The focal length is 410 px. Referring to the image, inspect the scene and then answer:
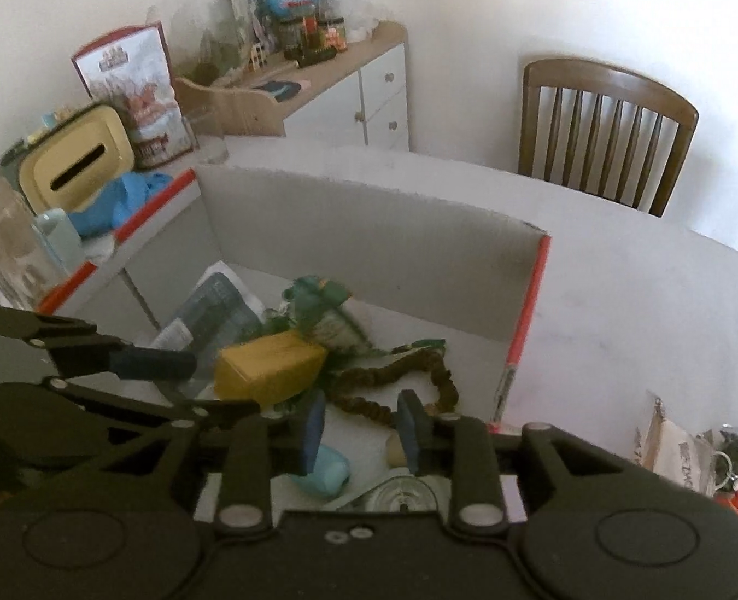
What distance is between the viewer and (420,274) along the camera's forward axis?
28.0cm

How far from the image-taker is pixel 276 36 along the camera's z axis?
0.809 meters

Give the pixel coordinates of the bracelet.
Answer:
(399, 374)

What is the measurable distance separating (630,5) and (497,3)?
33.8 centimetres

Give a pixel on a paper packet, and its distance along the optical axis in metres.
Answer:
[667, 440], 0.181 metres

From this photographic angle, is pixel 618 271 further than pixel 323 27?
No

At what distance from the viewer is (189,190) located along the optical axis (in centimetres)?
30.3

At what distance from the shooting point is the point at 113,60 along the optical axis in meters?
0.424

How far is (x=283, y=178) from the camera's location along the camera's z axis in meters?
0.278

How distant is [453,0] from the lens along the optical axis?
80.3 cm

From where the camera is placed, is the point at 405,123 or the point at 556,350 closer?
the point at 556,350

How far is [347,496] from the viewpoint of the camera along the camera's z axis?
0.216 meters

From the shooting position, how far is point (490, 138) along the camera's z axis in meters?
1.053

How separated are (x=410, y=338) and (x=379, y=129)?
758 mm

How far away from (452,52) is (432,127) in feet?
0.798

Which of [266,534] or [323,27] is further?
[323,27]

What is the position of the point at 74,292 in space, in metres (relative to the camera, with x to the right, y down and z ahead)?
(-0.201, -0.006, 0.226)

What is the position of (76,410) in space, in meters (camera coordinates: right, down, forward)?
(-0.099, 0.037, 0.108)

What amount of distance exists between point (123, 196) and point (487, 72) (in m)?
0.912

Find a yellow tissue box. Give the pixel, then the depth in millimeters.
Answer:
(76, 161), 422 millimeters
